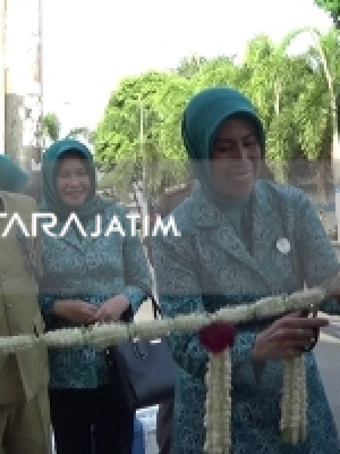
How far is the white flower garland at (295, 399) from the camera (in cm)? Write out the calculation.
Opposite edges: (293, 358), (293, 444)
True size ≈ 17.8 cm
Size in the image = 444 − 358 = 86 px
Focal length ≈ 760 px
Distance from the camera = focal length × true size / size in the image = 760 × 17.8 / 86 = 157.3 cm
